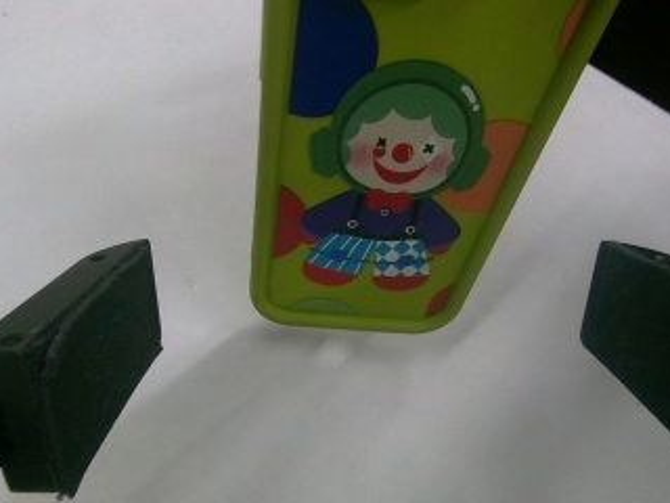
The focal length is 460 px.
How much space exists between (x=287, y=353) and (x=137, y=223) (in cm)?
8.7

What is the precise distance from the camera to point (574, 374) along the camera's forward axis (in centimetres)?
21.2

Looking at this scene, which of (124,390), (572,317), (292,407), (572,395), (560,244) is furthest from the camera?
(560,244)

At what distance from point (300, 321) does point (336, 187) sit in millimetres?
53

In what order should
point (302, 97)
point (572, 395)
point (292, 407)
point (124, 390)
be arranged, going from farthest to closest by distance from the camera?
point (572, 395)
point (292, 407)
point (302, 97)
point (124, 390)

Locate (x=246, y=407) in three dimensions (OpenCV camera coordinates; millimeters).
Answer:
(-32, 57, 163)

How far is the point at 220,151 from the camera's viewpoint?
232mm

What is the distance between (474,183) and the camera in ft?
0.421

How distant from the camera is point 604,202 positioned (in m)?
0.296

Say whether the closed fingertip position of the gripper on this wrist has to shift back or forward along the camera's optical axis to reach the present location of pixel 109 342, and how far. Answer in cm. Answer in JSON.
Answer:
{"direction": "back", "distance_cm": 3.7}

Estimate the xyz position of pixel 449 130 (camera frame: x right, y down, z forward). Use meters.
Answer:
(0.029, -0.031, 0.119)

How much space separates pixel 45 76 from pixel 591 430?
311 millimetres

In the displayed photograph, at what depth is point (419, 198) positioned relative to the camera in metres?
0.130

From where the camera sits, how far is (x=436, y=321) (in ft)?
0.521

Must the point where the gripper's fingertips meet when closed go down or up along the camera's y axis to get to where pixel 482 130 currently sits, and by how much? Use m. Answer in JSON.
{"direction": "up", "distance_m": 0.033}

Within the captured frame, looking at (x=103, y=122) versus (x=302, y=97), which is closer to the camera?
(x=302, y=97)

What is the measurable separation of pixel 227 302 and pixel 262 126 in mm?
91

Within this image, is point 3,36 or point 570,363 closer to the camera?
point 570,363

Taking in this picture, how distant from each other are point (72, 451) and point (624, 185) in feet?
1.146

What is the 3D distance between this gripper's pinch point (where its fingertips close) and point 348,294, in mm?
40

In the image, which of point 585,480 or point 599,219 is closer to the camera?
point 585,480

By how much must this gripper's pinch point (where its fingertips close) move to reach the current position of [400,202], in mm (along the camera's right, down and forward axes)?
(12, -16, 19)

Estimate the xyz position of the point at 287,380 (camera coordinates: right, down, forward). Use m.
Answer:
(-0.018, 0.049, 0.174)

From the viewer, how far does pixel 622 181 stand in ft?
1.032

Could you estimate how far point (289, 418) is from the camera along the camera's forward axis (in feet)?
0.543

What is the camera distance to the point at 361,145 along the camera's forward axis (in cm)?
11.9
